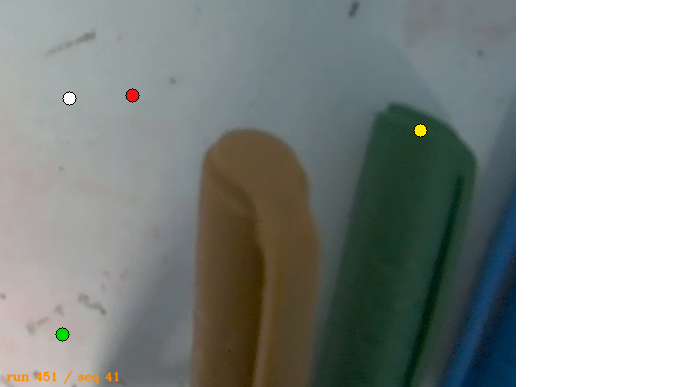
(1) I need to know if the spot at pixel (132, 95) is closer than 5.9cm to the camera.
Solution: No
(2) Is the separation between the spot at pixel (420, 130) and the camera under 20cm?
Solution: Yes
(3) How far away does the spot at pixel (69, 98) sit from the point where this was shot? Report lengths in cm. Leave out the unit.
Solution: 8.0
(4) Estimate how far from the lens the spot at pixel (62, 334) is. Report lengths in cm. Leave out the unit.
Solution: 9.2
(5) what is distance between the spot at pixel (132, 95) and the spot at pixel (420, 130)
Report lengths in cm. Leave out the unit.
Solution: 4.5
